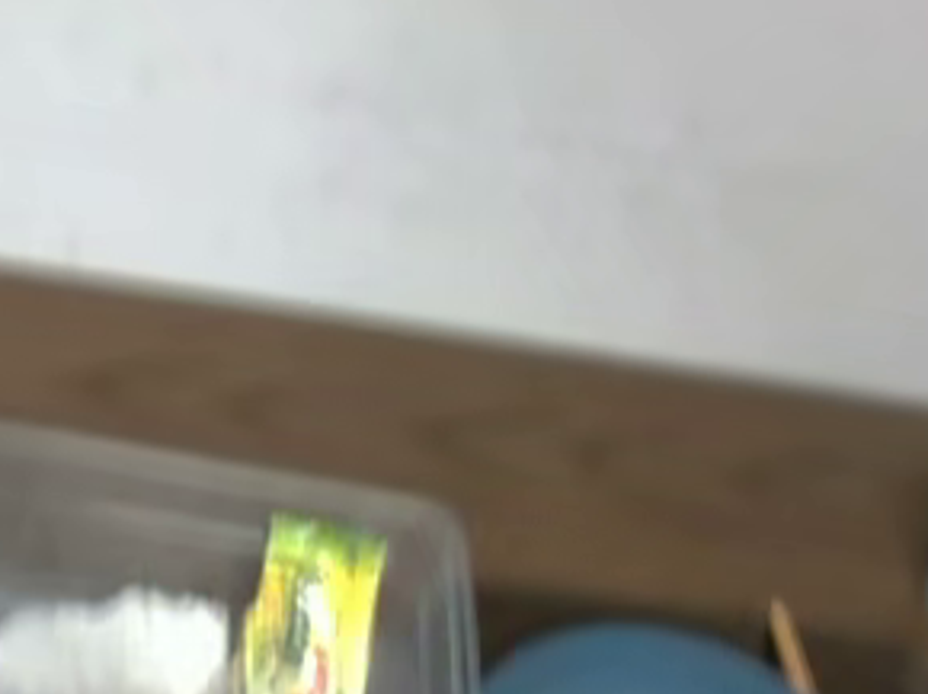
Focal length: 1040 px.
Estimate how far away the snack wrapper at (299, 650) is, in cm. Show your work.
Real span ≈ 4.9 cm
Edges: (242, 642), (369, 661)
Span in pixels = √((369 − 242)² + (661 − 642)²) = 128 px
Depth = focal length × real span / span in pixels = 1040 × 4.9 / 128 = 39.8 cm
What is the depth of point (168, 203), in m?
0.601
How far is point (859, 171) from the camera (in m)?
0.595
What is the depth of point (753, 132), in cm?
57.8
